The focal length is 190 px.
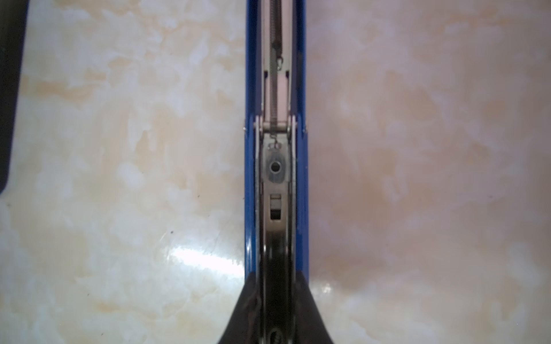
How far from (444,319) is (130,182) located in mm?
201

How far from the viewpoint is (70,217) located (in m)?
0.12

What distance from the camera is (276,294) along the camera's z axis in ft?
0.26

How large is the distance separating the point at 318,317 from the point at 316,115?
0.09 metres

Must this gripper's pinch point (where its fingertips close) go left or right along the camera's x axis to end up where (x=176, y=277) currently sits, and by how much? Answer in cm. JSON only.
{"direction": "left", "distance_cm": 6.1}

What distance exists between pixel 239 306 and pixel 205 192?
0.06m

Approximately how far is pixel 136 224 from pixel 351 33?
6.43 inches

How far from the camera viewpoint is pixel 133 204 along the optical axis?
120 mm

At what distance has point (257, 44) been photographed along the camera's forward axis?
8.5 cm

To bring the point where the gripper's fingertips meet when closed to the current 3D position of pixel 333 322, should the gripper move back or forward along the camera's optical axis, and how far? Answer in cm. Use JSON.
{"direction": "forward", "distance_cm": 2.1}

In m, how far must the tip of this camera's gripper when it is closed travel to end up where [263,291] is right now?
0.01

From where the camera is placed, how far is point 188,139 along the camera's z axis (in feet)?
0.38

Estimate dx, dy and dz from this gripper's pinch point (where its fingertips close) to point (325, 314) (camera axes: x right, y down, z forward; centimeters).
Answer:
(3.2, 2.9, 2.1)

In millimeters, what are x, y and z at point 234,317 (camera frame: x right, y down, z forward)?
(-14, 47, 66)

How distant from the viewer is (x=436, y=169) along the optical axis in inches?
4.12

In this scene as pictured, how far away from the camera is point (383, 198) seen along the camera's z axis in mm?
108

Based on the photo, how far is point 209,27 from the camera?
108 mm

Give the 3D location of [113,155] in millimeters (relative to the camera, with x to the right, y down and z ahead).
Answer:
(-99, -10, 119)

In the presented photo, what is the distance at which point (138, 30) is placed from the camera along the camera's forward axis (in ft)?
0.37

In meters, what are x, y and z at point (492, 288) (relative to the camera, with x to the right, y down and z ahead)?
(0.122, 0.060, 0.107)

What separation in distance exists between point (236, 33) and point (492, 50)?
0.13 metres

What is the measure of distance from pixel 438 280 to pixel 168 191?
0.541 feet
